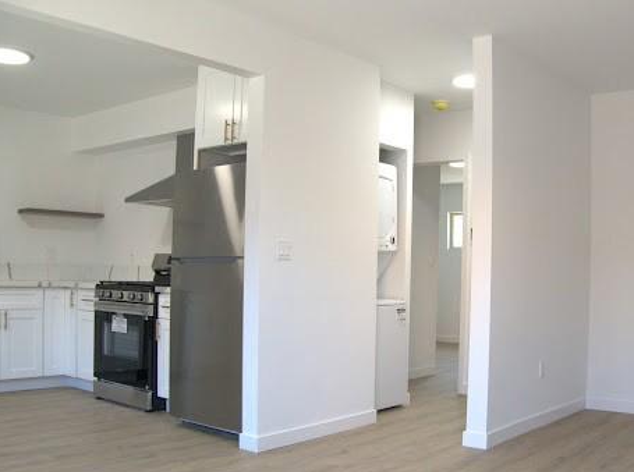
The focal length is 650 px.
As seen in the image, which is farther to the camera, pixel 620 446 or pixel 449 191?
pixel 449 191

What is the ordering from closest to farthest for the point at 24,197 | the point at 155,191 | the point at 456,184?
the point at 155,191
the point at 24,197
the point at 456,184

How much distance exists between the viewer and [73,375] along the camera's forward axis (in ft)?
18.6

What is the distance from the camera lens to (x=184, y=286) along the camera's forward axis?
4220mm

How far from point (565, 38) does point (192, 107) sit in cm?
281

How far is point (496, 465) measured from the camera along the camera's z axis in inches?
134

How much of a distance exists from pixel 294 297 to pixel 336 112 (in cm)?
124

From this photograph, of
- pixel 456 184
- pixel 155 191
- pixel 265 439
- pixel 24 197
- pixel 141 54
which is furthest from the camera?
pixel 456 184

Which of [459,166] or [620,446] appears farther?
[459,166]

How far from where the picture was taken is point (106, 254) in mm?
6629

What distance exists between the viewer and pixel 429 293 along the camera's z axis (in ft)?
22.3

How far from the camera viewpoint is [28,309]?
18.4 ft

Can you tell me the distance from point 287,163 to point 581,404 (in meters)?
3.00

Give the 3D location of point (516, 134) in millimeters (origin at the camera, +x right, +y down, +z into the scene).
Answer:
(1277, -651, 4124)

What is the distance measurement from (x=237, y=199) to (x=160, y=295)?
3.87 feet

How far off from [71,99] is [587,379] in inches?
193

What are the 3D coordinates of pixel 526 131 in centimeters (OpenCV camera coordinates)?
(138, -69, 424)

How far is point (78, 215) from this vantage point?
6456 millimetres

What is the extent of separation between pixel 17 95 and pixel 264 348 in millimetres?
3512

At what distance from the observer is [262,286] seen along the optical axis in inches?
147

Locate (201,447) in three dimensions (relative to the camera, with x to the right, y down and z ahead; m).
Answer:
(-0.67, 1.23, 3.78)

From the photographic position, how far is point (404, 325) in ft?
16.3

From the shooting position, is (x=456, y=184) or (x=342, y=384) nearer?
(x=342, y=384)
